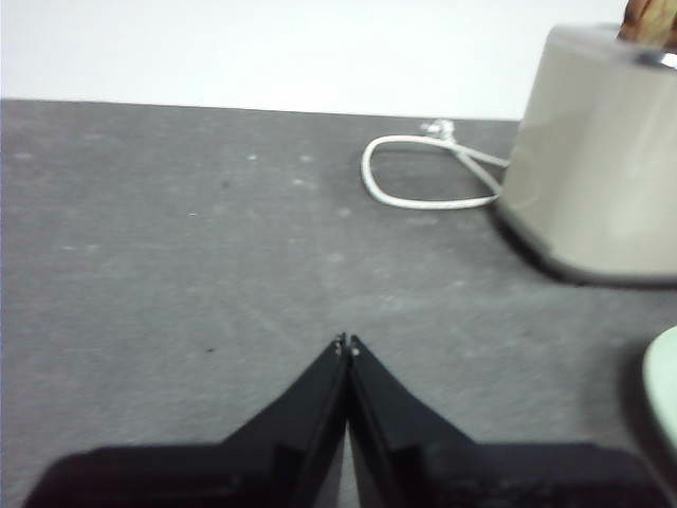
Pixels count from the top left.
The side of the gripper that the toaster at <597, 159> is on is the right.
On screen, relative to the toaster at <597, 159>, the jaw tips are lower.
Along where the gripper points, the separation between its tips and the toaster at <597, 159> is 24 cm.
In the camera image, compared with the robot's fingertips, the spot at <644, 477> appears lower.
